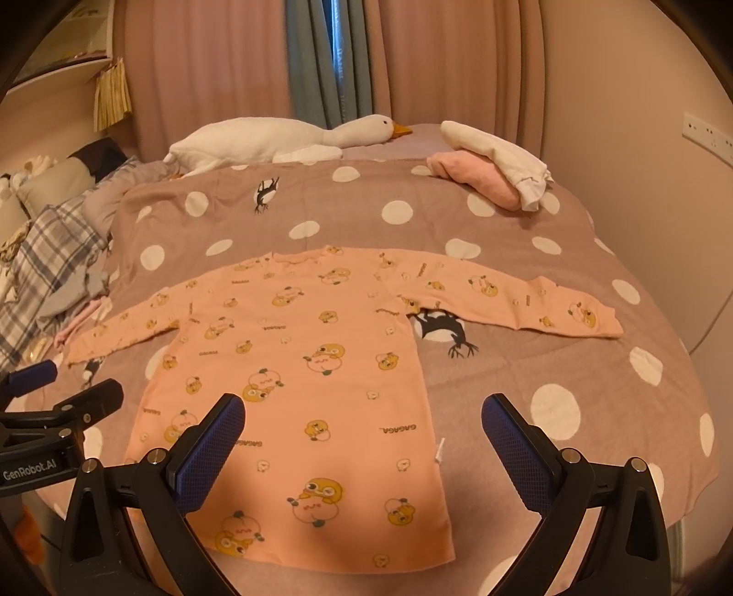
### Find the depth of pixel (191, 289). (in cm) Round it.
45 cm

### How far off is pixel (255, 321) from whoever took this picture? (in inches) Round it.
15 in

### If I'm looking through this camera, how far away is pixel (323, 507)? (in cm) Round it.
20 cm

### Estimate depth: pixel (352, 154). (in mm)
788 mm

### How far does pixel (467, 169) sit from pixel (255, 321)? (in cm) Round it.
51 cm

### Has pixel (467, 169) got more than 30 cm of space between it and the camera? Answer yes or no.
yes

